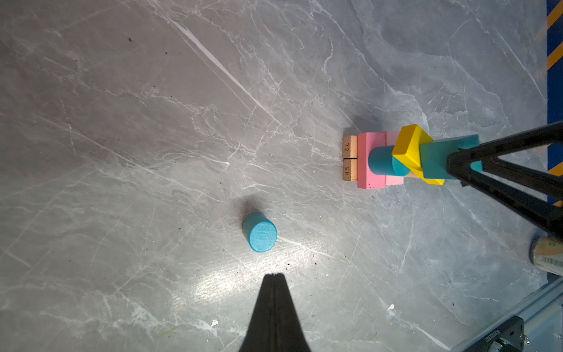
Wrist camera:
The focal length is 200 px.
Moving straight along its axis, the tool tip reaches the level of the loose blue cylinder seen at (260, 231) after 8.0 centimetres.
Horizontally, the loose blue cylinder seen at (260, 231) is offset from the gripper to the left.
